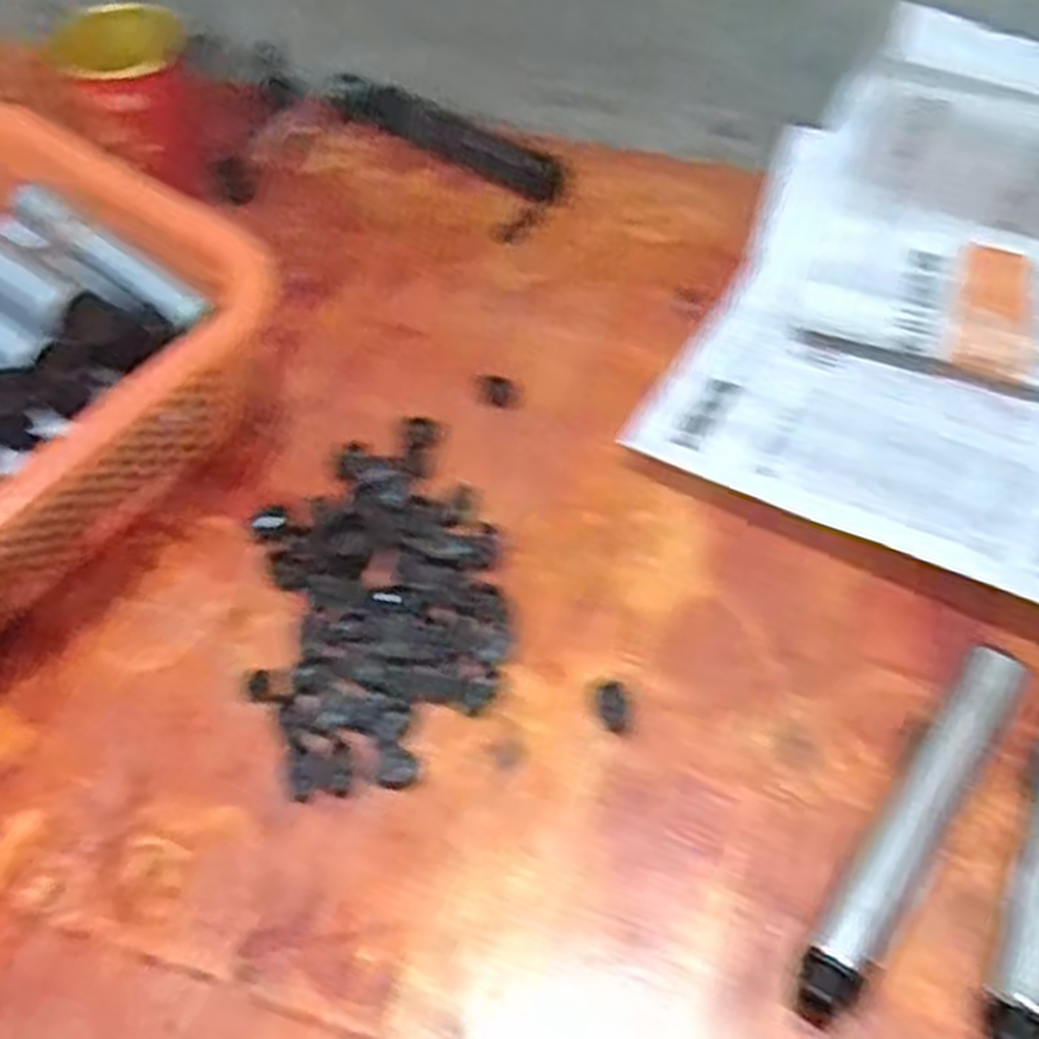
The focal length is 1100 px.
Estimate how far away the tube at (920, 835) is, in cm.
40.2
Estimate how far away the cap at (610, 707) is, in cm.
44.5
